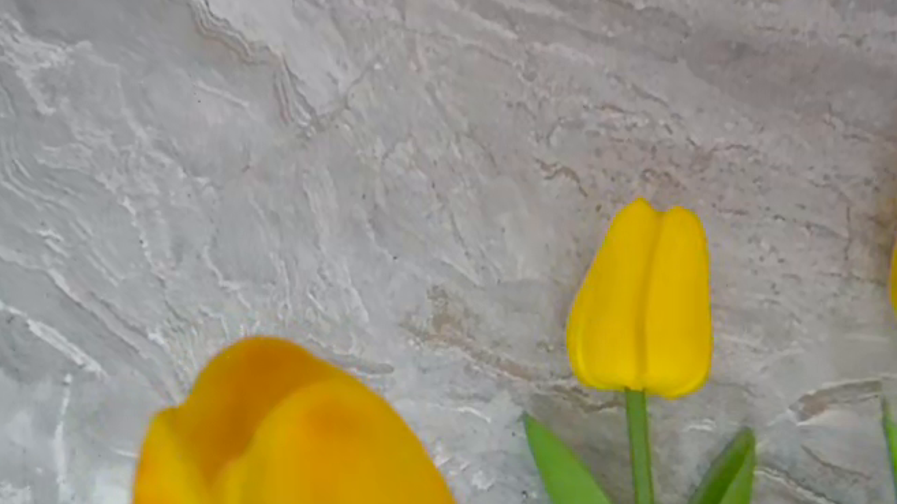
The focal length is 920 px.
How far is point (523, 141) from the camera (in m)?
0.249
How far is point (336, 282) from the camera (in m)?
0.246
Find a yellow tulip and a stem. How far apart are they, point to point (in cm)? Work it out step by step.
Yellow tulip: pixel (639, 336), depth: about 21.1 cm
Stem: pixel (639, 426), depth: about 22.3 cm
Offset across the image: about 2.1 cm
Depth offset = 22.3 - 21.1 = 1.2 cm
Distance = sqrt(offset across the image^2 + depth offset^2) = sqrt(2.1^2 + 1.2^2) = 2.4 cm
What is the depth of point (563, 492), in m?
0.227
